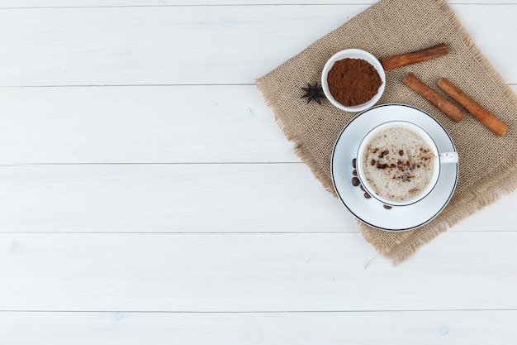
Q1. Tell me the distance between the bowl of ground coffee at pixel <353, 80> and the white coffee cup at pixel <434, 162>.
A) 28.7 centimetres B) 13.6 centimetres
A1. B

Q2. Estimate the distance between the camera and the cinnamon stick at pixel <473, 107>.
A) 58.5 centimetres B) 82.9 centimetres
A2. B

Q3. Is it more than 160 centimetres from the camera to the white saucer?
A) Yes B) No
A3. B

Q4. The white bowl at pixel <353, 56> is how far from the camera?
A) 84.2 centimetres B) 43.4 centimetres
A4. A

